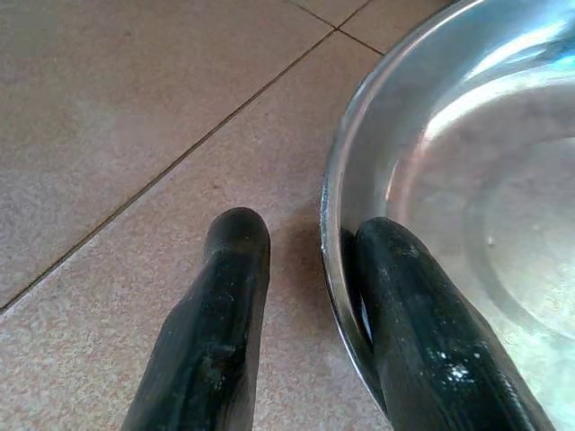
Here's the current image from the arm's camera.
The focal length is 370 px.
I want to know how far the spot at [375, 171] is from the camera. [cm] Digits only.

11.9

What depth does the camera see the spot at [25, 213] at in cm? Digits only.

12.1

Estimate depth: the spot at [302, 373]. [cm] Digits only.

10.8

What's the as-the-crow-flies distance from the spot at [284, 92] to the spot at [525, 22] in cm? Digits only.

9.9

